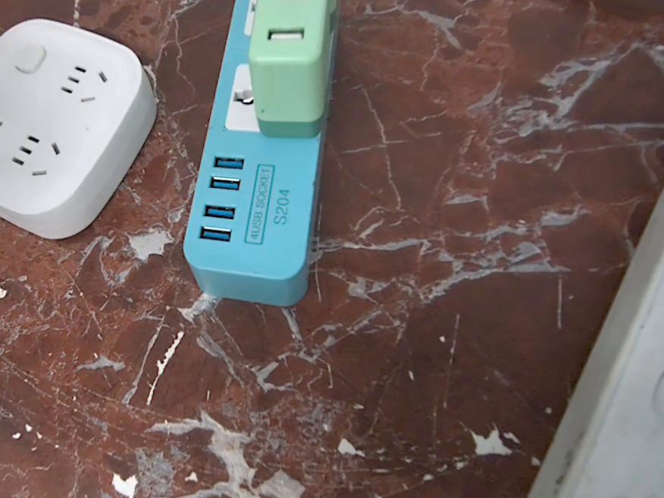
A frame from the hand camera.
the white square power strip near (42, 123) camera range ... 22.2 centimetres
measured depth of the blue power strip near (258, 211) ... 20.8 centimetres
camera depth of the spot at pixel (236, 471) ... 20.1 centimetres
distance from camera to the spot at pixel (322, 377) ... 21.6 centimetres
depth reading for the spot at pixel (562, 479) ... 18.5 centimetres
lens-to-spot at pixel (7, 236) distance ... 23.1 centimetres
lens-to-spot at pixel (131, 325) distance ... 21.9 centimetres
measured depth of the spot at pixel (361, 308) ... 22.7 centimetres
